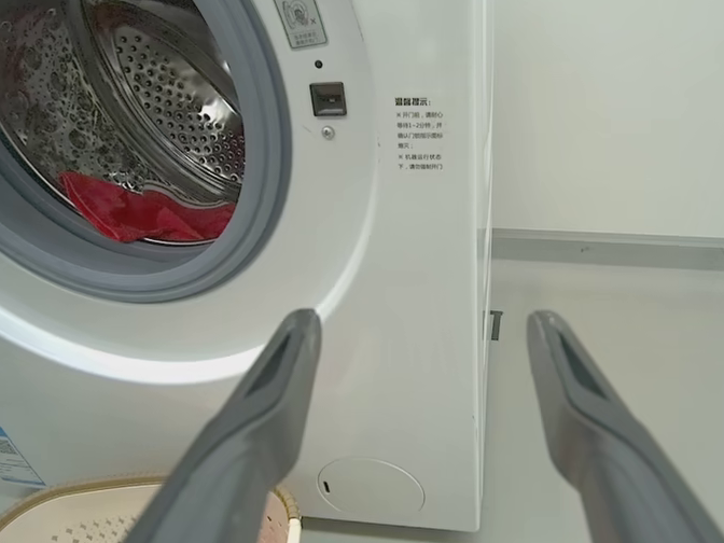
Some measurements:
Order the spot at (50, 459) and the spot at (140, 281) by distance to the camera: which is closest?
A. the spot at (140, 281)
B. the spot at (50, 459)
A. the spot at (140, 281)
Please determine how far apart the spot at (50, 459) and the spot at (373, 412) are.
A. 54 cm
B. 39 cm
B. 39 cm
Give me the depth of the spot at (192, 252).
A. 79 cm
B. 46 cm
B. 46 cm
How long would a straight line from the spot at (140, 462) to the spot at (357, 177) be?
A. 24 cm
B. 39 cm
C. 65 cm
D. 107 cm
B. 39 cm
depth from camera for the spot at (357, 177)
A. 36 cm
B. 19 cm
A. 36 cm
